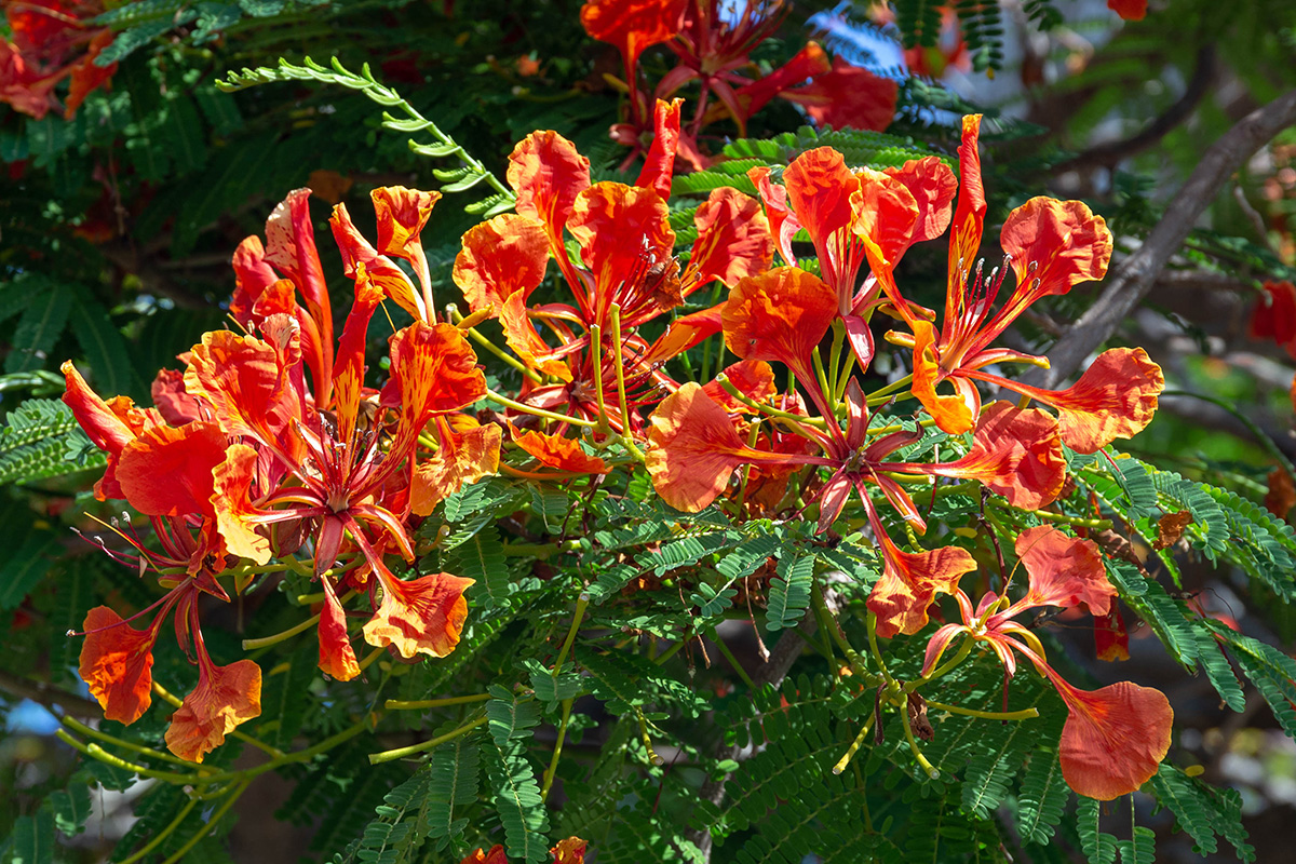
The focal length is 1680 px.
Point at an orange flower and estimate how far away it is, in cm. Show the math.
Location: (973, 292)
Edge pixels: (875, 173), (1129, 434)
Size in pixels = sqrt((1129 - 875)^2 + (434 - 173)^2) = 364 px
Real size ≈ 11.0 cm
Depth = focal length * real size / size in pixels = 1680 * 11.0 / 364 = 50.8 cm
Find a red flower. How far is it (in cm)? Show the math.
Location: (1094, 718)
Edge pixels: (1016, 541), (1138, 785)
Size in pixels = sqrt((1138 - 1016)^2 + (785 - 541)^2) = 273 px
Real size ≈ 7.9 cm
Depth = focal length * real size / size in pixels = 1680 * 7.9 / 273 = 48.6 cm
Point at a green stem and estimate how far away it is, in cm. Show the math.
Location: (622, 383)
Edge pixels: (611, 305), (637, 460)
Size in pixels = sqrt((637 - 611)^2 + (460 - 305)^2) = 157 px
Real size ≈ 4.7 cm
Depth = focal length * real size / size in pixels = 1680 * 4.7 / 157 = 50.3 cm
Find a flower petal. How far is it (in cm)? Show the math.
Location: (966, 215)
Edge pixels: (953, 324), (976, 115)
Size in pixels = sqrt((976 - 953)^2 + (324 - 115)^2) = 210 px
Real size ≈ 6.4 cm
Depth = focal length * real size / size in pixels = 1680 * 6.4 / 210 = 51.2 cm
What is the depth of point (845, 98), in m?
0.711
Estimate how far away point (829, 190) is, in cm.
49.9
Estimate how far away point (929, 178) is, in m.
0.513
